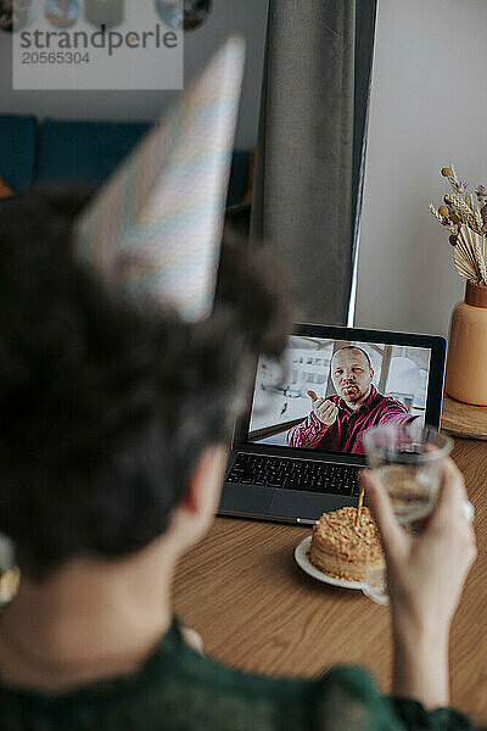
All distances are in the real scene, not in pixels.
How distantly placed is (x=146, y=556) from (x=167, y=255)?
0.70 ft

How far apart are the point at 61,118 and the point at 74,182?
8.86 ft

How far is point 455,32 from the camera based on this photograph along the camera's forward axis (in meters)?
1.78

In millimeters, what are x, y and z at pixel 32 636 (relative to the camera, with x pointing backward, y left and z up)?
(-619, 152, -195)

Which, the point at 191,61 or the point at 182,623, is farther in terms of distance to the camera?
the point at 191,61

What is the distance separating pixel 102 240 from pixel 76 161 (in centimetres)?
280

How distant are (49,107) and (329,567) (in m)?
2.55

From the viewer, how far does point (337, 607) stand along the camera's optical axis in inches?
43.4

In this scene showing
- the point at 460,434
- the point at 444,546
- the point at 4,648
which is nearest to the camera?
the point at 4,648

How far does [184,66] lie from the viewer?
286 cm

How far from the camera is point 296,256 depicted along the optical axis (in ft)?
6.37

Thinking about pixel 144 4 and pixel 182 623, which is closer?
pixel 182 623

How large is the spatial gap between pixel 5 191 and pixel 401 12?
1991 mm

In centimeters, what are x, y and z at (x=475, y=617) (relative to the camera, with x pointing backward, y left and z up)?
(-109, -29, -32)

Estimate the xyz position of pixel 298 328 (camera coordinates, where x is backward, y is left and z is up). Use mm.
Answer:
(-1562, -101, 68)

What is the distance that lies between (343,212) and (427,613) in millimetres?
1219

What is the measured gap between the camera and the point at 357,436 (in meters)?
1.50

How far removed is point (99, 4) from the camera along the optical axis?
2814 mm

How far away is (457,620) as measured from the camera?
1079mm

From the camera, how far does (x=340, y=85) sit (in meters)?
1.82

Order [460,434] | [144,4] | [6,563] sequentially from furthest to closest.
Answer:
[144,4]
[460,434]
[6,563]

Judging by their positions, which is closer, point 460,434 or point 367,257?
point 460,434

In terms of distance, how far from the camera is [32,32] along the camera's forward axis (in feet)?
9.73
